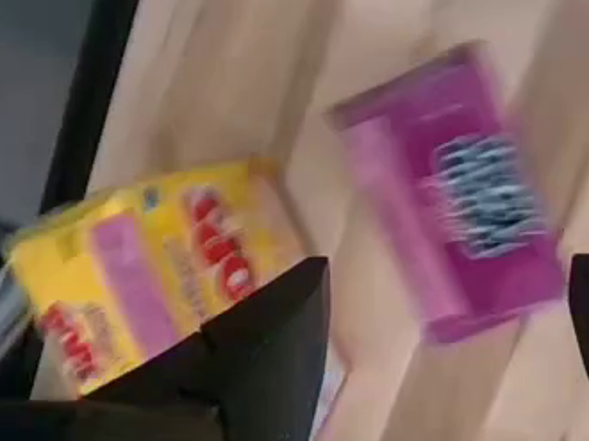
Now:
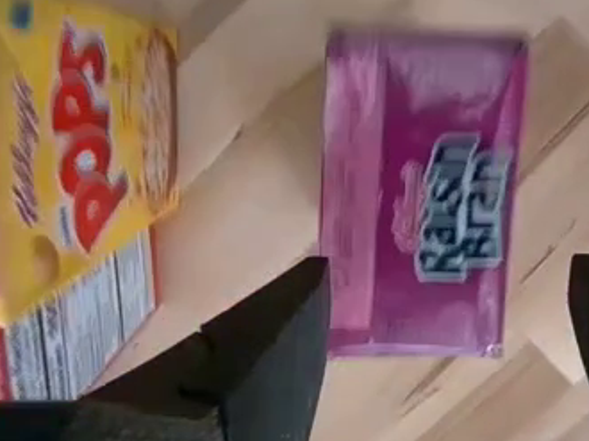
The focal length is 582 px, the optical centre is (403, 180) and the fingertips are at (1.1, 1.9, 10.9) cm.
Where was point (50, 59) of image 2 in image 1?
[182, 219]
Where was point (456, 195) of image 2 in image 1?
[473, 184]
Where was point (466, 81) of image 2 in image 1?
[439, 99]
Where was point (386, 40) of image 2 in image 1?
[367, 98]
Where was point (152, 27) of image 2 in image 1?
[248, 164]
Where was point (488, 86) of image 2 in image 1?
[457, 95]
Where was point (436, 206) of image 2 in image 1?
[466, 198]
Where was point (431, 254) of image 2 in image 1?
[479, 236]
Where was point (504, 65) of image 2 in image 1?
[462, 74]
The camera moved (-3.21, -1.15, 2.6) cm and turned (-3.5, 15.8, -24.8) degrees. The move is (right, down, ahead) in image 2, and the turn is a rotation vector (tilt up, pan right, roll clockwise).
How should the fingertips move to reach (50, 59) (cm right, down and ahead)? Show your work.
Same point in image 1: (182, 219)
Lens distortion: small
Without the rotation = (182, 219) rotated by (3.5, -15.8, 24.8) degrees = (-12, 37)
Shift in x = -12 − 50 = -62 px
Pixels from centre = -12 − 403 = -415 px
Depth = (focal length × move right − pixels from centre × move ahead) / shift = (582 × (-3.21) − (-415) × 2.6) / (-62) = (-1868.22 − (-1079)) / (-62) = -789.22 / (-62) = 12.7 cm
Right of the camera = (x − centre x) × depth / focal length = (50 − 403) × 12.7 / 582 = -7.7 cm
Down from the camera = (y − centre y) × depth / focal length = (59 − 180) × 12.7 / 582 = -2.6 cm
Offset = (right, down, depth) − fingertips = (-7.7, -2.6, 12.7) − (1.1, 1.9, 10.9) = (-8.8, -4.5, 1.8) cm
Between the fingers? no
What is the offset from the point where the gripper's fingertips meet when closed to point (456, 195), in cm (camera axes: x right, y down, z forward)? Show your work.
Same point in image 1: (473, 184)
Lens distortion: small
Without the rotation = (473, 184) rotated by (3.5, -15.8, 24.8) degrees = (316, 144)
Shift in x = 316 − 456 = -140 px
Pixels from centre = 316 − 403 = -87 px
Depth = (focal length × move right − pixels from centre × move ahead) / shift = (582 × (-3.21) − (-87) × 2.6) / (-140) = (-1868.22 − (-226.2)) / (-140) = -1642.02 / (-140) = 11.7 cm
Right of the camera = (x − centre x) × depth / focal length = (456 − 403) × 11.7 / 582 = 1.1 cm
Down from the camera = (y − centre y) × depth / focal length = (195 − 180) × 11.7 / 582 = 0.3 cm
Offset = (right, down, depth) − fingertips = (1.1, 0.3, 11.7) − (1.1, 1.9, 10.9) = (0.0, -1.6, 0.8) cm
Between the fingers? maybe
